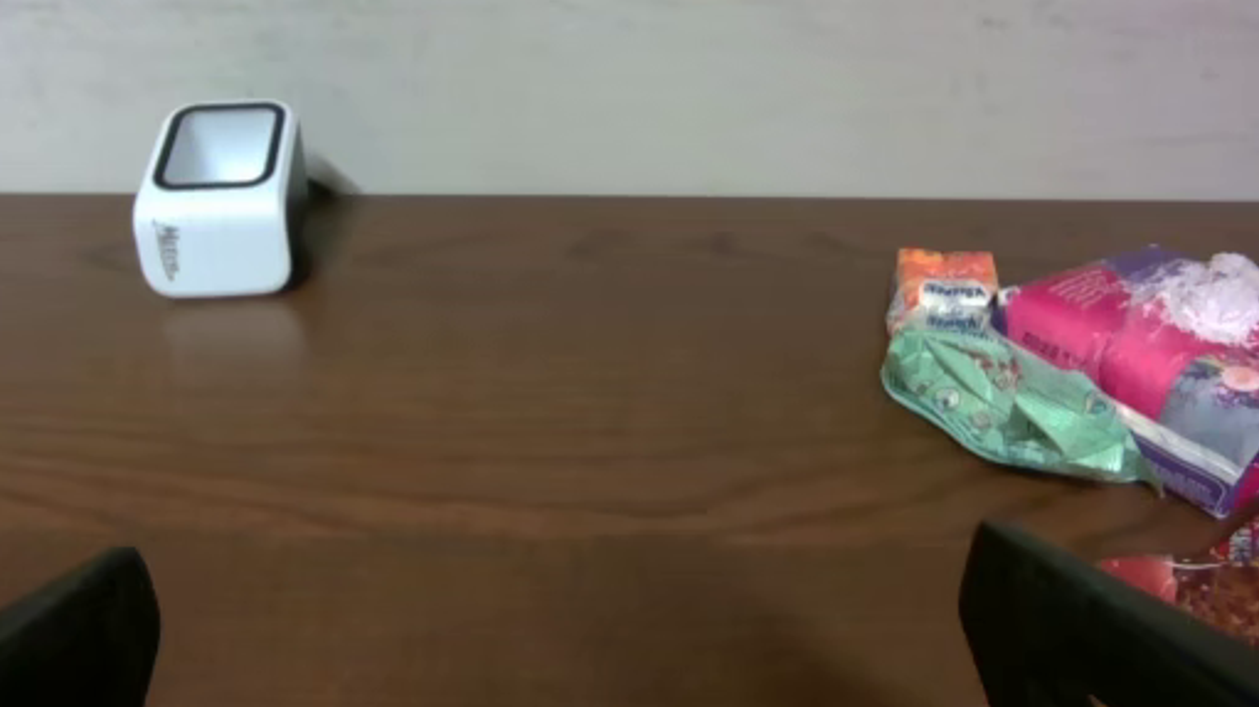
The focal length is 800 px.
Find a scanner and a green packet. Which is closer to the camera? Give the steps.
Scanner: pixel (218, 198), depth ≈ 46.6 cm
Green packet: pixel (994, 400), depth ≈ 35.2 cm
Comparison: 35.2 < 46.6
Answer: green packet
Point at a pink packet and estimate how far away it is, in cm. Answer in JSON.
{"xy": [1206, 358], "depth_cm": 32.9}
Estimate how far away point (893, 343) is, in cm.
38.5
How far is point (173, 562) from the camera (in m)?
0.314
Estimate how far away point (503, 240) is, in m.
0.556
